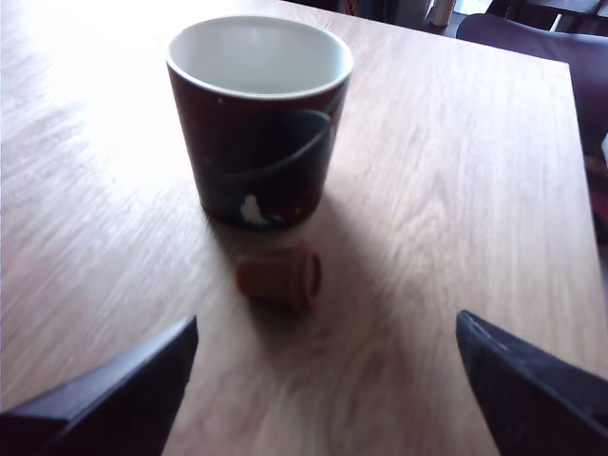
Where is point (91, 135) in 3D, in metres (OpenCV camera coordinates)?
(-0.131, -0.058, 0.269)

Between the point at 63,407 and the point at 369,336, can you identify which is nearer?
the point at 63,407

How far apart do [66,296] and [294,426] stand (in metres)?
0.111

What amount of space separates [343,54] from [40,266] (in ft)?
0.550

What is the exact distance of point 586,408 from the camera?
77 mm

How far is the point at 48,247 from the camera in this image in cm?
20.4

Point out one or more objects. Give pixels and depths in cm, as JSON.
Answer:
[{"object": "wooden table", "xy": [446, 191], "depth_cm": 26.0}, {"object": "dark patterned mug", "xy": [258, 119], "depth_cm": 16.9}, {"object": "coffee capsule", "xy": [278, 276], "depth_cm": 17.6}]

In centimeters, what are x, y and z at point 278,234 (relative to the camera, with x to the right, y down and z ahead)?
(-1.3, 0.3, 22.3)

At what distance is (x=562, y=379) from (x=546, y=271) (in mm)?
150

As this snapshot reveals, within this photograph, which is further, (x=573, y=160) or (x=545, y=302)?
(x=573, y=160)

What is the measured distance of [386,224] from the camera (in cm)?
23.5

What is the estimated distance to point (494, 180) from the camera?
0.272 meters

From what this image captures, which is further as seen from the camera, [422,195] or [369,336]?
[422,195]

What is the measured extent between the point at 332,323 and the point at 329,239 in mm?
50

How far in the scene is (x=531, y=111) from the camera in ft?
1.113

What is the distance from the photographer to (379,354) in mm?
179

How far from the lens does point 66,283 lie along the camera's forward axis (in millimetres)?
190

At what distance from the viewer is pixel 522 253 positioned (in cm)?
22.8
